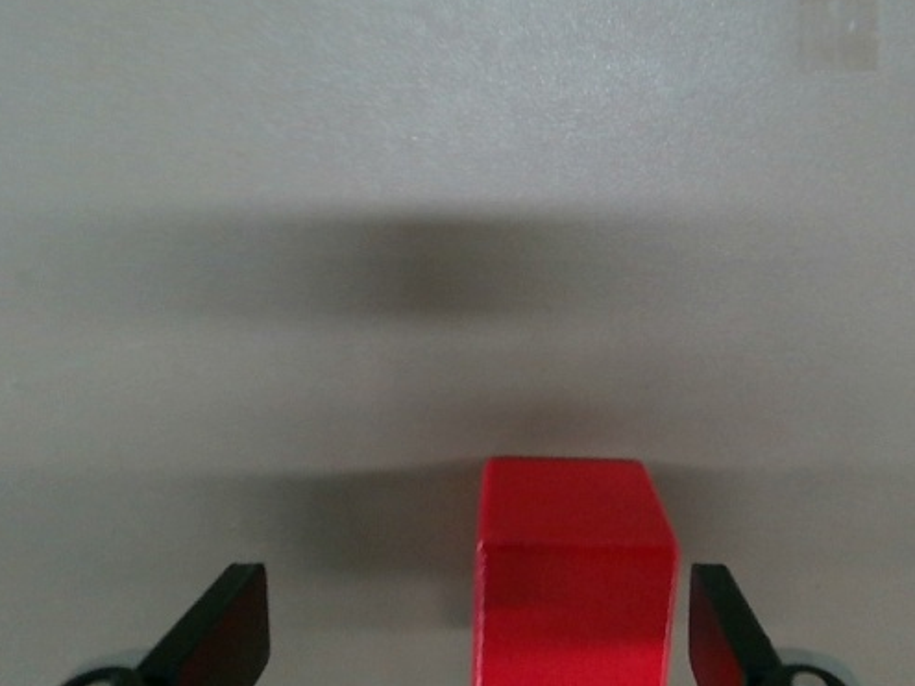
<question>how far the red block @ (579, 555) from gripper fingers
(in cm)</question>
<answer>2.4</answer>
